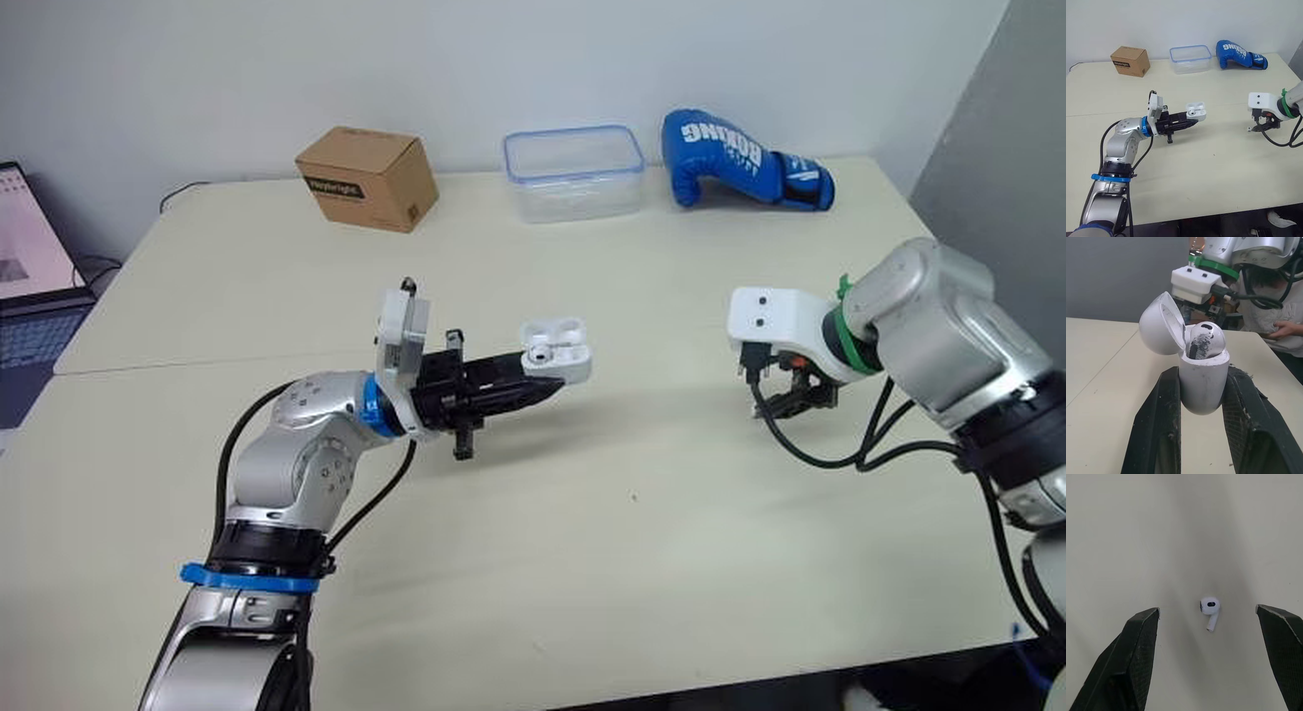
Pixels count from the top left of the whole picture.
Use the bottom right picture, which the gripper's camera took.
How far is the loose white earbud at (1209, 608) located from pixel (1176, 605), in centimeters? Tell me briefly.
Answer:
2.8 cm
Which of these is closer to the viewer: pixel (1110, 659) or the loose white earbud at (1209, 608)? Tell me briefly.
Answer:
Pretty sure it's pixel (1110, 659).
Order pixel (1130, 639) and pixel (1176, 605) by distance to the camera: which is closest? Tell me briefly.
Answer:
Pixel (1130, 639), I think.
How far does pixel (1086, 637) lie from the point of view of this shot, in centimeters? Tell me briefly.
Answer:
That's 14.5 cm.
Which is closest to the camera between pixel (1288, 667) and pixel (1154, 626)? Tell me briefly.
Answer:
The nearer one is pixel (1288, 667).
